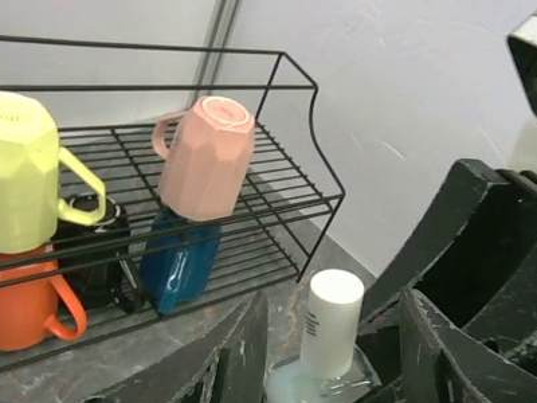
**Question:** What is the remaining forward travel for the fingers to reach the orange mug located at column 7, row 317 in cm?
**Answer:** ~16.7cm

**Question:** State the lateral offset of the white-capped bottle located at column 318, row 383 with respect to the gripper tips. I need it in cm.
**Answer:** 0.5cm left

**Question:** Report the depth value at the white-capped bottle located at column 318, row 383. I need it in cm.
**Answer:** ~16.2cm

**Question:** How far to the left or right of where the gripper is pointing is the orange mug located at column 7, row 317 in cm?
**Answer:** 30.1cm left

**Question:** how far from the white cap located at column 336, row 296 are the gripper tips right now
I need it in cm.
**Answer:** ~0.4cm

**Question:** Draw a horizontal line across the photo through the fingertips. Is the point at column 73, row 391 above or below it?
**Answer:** below

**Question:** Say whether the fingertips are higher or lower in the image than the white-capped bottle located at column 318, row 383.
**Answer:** higher

